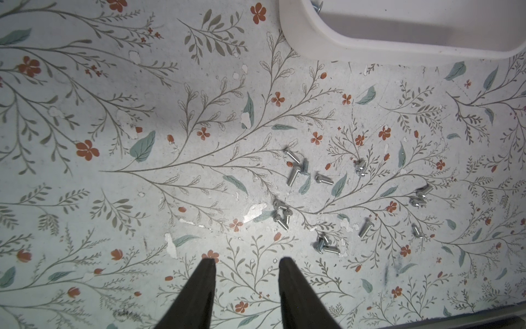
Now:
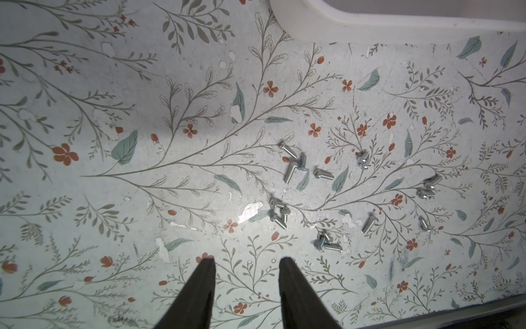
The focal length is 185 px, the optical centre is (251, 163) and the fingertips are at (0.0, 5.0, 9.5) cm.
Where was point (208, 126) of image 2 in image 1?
[220, 130]
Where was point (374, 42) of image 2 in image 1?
[371, 62]
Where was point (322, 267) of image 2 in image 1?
[321, 269]
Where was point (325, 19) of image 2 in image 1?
[329, 41]
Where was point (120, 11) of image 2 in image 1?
[148, 25]
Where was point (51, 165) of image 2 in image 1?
[73, 159]
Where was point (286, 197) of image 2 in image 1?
[289, 200]
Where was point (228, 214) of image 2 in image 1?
[234, 214]
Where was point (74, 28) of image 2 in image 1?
[106, 37]
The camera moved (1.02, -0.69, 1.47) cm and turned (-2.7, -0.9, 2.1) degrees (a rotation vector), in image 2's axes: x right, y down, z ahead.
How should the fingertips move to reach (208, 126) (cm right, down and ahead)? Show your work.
Same point in image 1: (220, 130)
Lens distortion: small
Without the rotation = (220, 130) rotated by (2.7, 0.9, -2.1) degrees = (221, 122)
Parallax in x = 221 − 208 = 13 px
Pixels from centre = 221 − 251 = -30 px
Depth = (focal length × move right − pixels from centre × move ahead) / parallax = (185 × 1.02 − (-30) × 1.47) / 13 = (188.7 − (-44.1)) / 13 = 232.8 / 13 = 17.9 cm
Right of the camera ≈ -4.1 cm
Down from the camera ≈ -3.4 cm
Offset = (right, down, depth) − fingertips = (-4.1, -3.4, 17.9) − (0.0, 5.0, 9.5) = (-4.1, -8.4, 8.4) cm
Would the fingertips close on that exact spot? no
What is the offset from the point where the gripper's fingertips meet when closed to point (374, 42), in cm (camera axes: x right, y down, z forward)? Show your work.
Same point in image 1: (371, 62)
Lens distortion: small
Without the rotation = (371, 62) rotated by (2.7, 0.9, -2.1) degrees = (375, 45)
Parallax in y = 45 − 42 = 3 px, too small to triangulate
Estimated depth ≈ 17.2 cm
Right of the camera ≈ 11.5 cm
Down from the camera ≈ -10.6 cm
Offset = (right, down, depth) − fingertips = (11.5, -10.6, 17.2) − (0.0, 5.0, 9.5) = (11.5, -15.6, 7.7) cm
Would the fingertips close on that exact spot? no
